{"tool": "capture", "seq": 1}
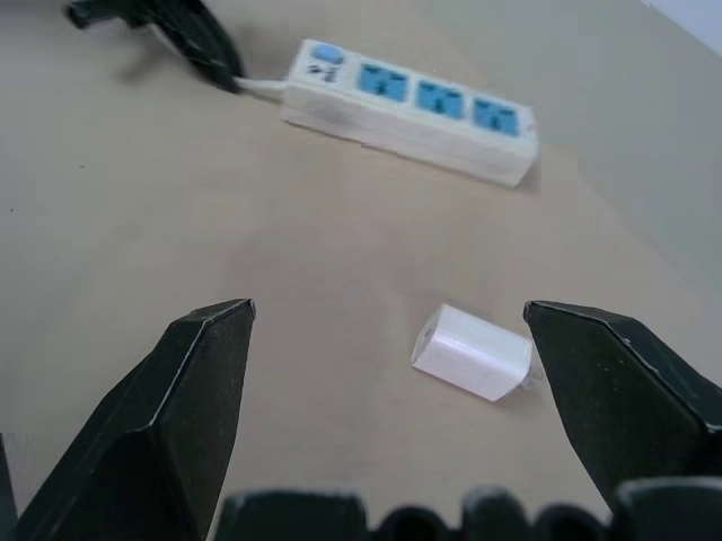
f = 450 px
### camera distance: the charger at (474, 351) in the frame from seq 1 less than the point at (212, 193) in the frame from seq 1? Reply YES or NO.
YES

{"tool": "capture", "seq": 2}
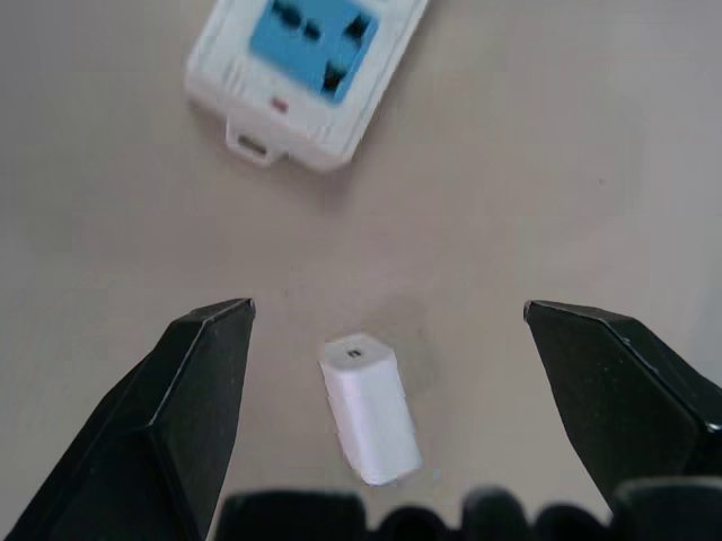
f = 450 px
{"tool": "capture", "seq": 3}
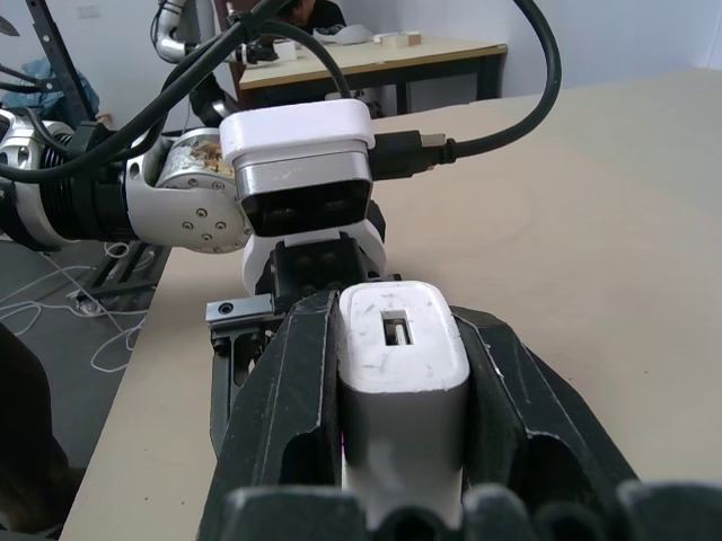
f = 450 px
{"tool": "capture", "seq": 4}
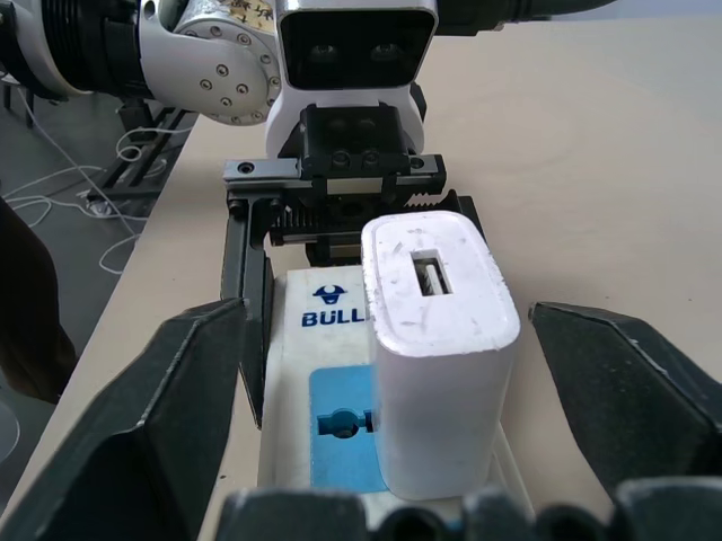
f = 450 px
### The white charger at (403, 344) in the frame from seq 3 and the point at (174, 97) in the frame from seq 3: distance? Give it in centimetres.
12.2 cm

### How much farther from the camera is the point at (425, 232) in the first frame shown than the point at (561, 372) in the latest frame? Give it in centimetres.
19.7 cm

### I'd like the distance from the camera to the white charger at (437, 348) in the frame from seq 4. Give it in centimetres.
7.1 cm

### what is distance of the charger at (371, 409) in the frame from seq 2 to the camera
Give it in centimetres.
17.2 cm

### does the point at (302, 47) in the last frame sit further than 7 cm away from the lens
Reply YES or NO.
YES

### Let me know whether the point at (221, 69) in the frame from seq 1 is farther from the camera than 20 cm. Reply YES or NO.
YES

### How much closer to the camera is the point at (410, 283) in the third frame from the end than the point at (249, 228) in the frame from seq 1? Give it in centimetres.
4.4 cm

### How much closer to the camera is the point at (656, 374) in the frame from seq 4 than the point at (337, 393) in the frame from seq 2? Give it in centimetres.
11.6 cm

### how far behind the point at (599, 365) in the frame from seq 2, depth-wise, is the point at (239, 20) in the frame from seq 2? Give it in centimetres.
6.3 cm

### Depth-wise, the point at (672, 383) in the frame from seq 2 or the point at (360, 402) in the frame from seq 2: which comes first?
the point at (672, 383) in the frame from seq 2

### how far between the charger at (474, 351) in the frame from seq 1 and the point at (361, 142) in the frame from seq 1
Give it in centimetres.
18.2 cm

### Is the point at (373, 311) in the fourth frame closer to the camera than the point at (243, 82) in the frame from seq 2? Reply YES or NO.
YES

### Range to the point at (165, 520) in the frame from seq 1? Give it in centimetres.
6.2 cm

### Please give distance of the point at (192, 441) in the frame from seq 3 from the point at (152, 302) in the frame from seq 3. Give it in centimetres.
13.8 cm

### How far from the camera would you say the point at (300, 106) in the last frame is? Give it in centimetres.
16.1 cm

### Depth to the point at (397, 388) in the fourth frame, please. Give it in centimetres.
7.7 cm

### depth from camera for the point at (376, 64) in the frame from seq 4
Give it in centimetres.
14.1 cm

